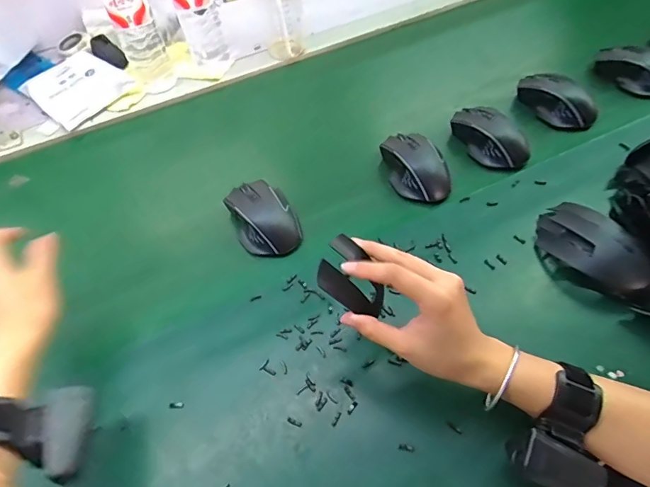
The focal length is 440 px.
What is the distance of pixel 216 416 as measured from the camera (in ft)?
1.373

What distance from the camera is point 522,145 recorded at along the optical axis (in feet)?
1.925

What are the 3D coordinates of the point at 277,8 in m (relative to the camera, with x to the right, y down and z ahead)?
(-0.080, -0.395, 0.748)

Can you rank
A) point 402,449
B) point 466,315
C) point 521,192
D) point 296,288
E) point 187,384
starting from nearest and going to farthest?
1. point 466,315
2. point 402,449
3. point 187,384
4. point 296,288
5. point 521,192

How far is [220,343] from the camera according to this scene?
1.506 feet

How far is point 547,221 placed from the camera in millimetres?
501

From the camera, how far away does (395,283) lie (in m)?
0.347

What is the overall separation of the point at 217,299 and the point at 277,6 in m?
0.519

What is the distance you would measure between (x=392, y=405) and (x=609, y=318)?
0.785 ft

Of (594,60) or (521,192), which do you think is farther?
(594,60)

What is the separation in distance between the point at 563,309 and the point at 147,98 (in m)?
0.677

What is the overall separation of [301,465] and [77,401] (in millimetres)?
195

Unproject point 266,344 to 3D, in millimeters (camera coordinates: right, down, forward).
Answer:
(-60, 104, 458)

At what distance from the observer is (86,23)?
0.831 m

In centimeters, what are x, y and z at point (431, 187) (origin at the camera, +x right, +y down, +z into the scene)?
(13.4, -7.1, 56.0)

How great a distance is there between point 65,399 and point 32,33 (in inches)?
29.36

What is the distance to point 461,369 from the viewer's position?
0.357 metres

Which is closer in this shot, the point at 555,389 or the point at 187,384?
the point at 555,389

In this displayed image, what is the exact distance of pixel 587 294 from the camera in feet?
1.524

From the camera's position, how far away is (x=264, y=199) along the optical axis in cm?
53.7

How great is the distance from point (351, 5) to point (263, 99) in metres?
0.335

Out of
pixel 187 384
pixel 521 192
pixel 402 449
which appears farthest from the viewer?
pixel 521 192

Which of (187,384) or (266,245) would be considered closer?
(187,384)
